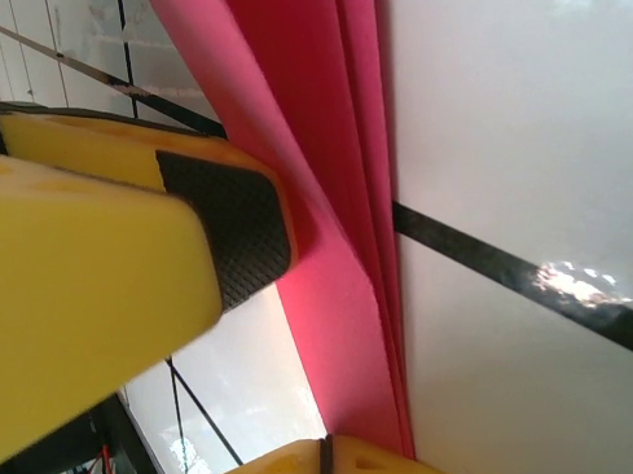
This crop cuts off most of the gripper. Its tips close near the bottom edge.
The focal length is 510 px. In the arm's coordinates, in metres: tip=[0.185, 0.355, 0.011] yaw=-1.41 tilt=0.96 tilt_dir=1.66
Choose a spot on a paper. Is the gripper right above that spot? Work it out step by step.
Paper: pixel (293, 66)
Spot straight below the gripper: (353, 454)
Offset right in the image ≈ -0.002 m
Offset up in the image ≈ 0.067 m
Image right, in the arm's axes = (cos(yaw), sin(yaw)) = (cos(-1.41), sin(-1.41)) = (0.160, -0.987)
Image up, in the arm's axes = (-sin(yaw), cos(yaw)) = (0.987, 0.160)
Move = offset right · image right + offset up · image up = -0.002 · (0.160, -0.987) + 0.067 · (0.987, 0.160) = (0.066, 0.013) m
Goal = tip + move = (0.185, 0.355) + (0.066, 0.013) = (0.251, 0.368) m
Length of the move = √(0.066² + 0.013²) = 0.067 m
Lined up (within 0.02 m)? 0.067 ≥ 0.02, so no
